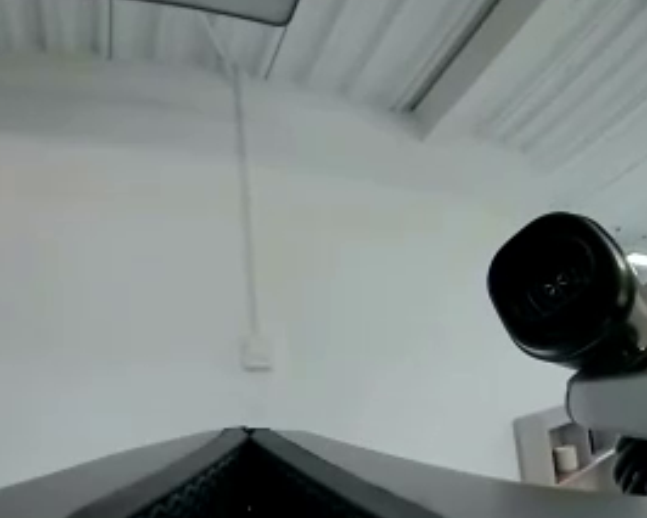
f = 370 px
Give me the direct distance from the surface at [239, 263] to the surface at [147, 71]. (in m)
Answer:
0.961
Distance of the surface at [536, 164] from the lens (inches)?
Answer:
95.8
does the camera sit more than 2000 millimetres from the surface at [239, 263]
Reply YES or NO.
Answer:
NO
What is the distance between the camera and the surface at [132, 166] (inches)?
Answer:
43.7
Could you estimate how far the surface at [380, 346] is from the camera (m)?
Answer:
1.242
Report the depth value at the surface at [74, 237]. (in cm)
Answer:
92.7
